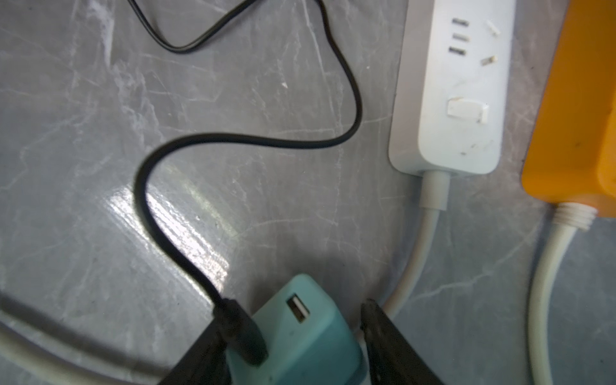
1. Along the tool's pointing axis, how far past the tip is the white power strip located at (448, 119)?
3.5 cm
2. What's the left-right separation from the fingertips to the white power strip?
right by 6.3 cm
